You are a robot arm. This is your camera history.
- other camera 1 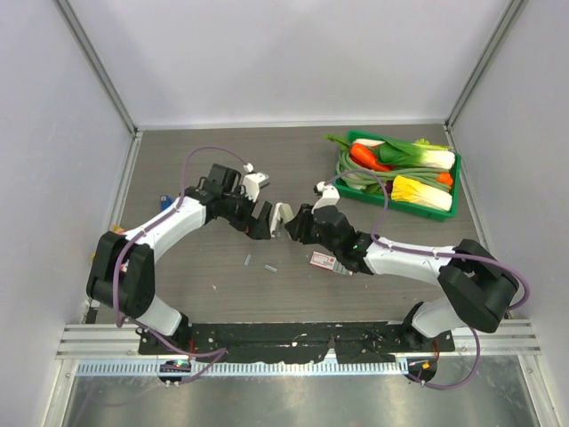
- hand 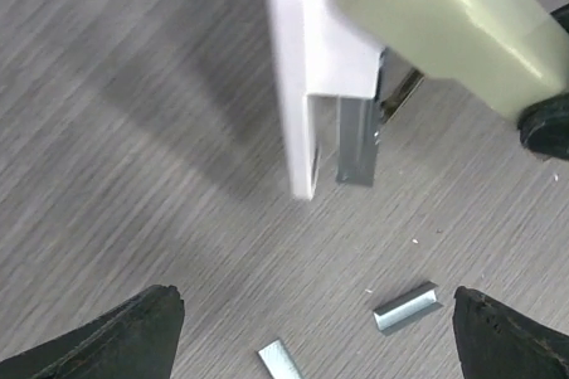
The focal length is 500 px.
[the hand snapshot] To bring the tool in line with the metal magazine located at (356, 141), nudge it right.
